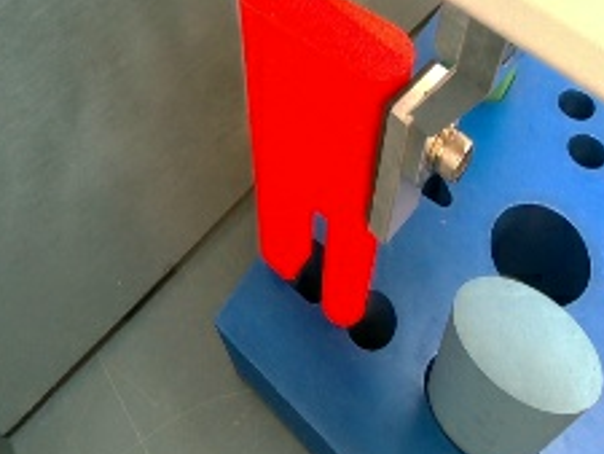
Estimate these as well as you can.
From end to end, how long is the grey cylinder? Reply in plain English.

The longest side of the grey cylinder is approximately 5.4 centimetres.

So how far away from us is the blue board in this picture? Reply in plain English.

The scene depth at the blue board is 17.0 centimetres.

